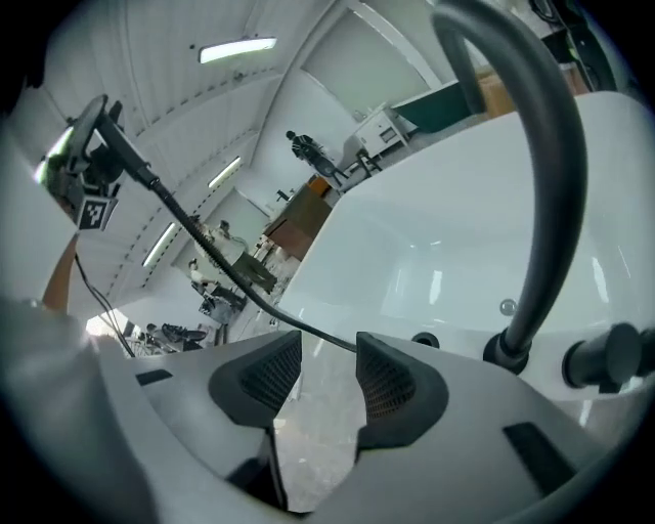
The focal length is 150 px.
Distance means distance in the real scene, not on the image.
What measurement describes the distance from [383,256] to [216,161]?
4.567 m

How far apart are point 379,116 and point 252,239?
526.3cm

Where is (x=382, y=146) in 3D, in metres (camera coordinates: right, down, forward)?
(1.032, -2.107, 2.540)

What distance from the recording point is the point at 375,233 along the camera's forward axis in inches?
34.41

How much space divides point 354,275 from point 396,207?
0.419 metres

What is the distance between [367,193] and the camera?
0.797 meters

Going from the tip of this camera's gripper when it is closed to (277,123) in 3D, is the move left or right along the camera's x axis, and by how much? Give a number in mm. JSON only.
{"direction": "left", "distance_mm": 1369}

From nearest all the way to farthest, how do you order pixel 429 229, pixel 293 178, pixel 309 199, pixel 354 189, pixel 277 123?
pixel 429 229 → pixel 354 189 → pixel 309 199 → pixel 277 123 → pixel 293 178

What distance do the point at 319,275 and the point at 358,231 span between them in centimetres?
33.7

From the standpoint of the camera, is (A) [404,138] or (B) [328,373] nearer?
(B) [328,373]

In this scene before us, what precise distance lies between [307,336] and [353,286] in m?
0.824

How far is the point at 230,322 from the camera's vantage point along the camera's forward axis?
381.4 cm

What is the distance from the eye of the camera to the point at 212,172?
3.189 m

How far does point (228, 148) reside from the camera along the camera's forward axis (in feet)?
10.586

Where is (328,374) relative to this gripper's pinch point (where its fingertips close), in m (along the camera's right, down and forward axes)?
(0.003, 0.731, 0.776)

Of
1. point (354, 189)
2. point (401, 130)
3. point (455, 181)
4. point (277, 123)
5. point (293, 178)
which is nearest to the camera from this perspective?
point (455, 181)

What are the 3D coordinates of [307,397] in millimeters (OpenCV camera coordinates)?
(-145, 973, 840)

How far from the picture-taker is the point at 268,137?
3820 millimetres

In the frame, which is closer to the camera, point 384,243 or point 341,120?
point 384,243

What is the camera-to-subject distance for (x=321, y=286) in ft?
2.319

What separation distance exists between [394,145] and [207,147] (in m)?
4.121

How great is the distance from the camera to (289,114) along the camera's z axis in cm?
301.6

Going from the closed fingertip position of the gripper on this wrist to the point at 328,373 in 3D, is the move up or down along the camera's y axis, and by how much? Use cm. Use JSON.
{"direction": "down", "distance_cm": 72.6}

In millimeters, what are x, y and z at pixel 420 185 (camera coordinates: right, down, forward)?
(406, -313, 596)

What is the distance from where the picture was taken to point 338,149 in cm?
346.8

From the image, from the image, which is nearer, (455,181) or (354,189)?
(455,181)

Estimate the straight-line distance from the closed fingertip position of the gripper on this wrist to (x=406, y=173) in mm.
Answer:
737
